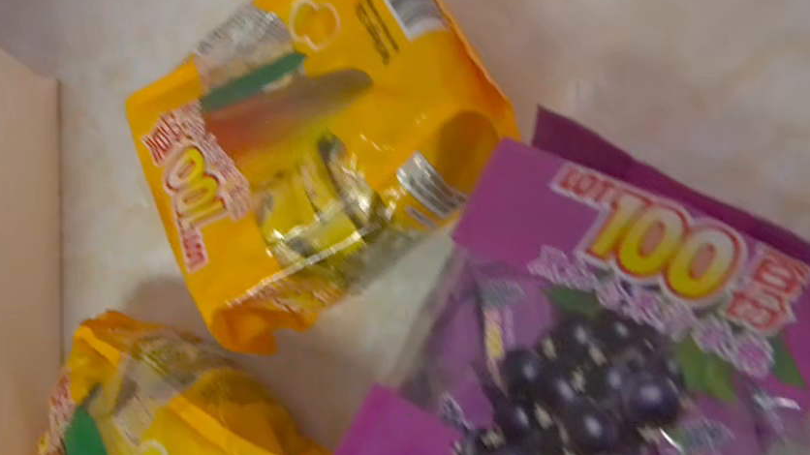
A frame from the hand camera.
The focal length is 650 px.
With the camera turned upside down around its lens axis, which side of the purple packet at (633, 370) would the large yellow packet at (316, 140) be on, right or left?
right
Would the left-right distance between the purple packet at (633, 370) and the large yellow packet at (316, 140) start shrinking if the purple packet at (633, 370) rolled toward the left of the picture?
yes
Looking from the bottom of the picture upward, is the large yellow packet at (316, 140) seen earlier than the purple packet at (633, 370)?
no
Reading the picture as a north-up map, is the purple packet at (633, 370) further north than the large yellow packet at (316, 140)?
no
